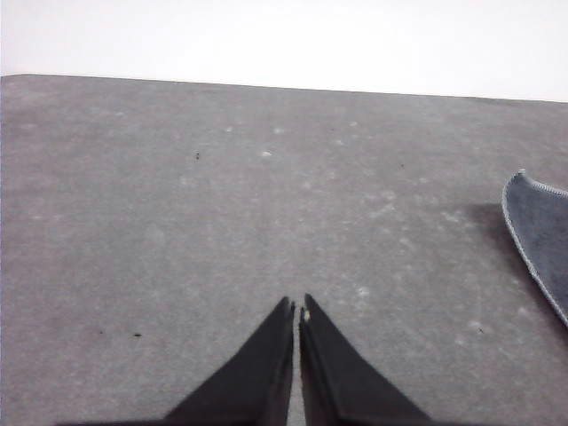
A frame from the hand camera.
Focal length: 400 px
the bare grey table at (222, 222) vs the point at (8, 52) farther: The point at (8, 52)
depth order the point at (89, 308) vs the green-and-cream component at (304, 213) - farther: No green-and-cream component in this image
